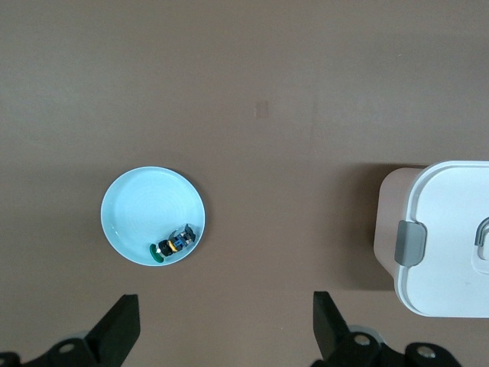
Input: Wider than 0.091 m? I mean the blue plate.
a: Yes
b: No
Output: a: Yes
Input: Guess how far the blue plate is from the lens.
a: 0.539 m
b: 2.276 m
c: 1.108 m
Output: a: 0.539 m
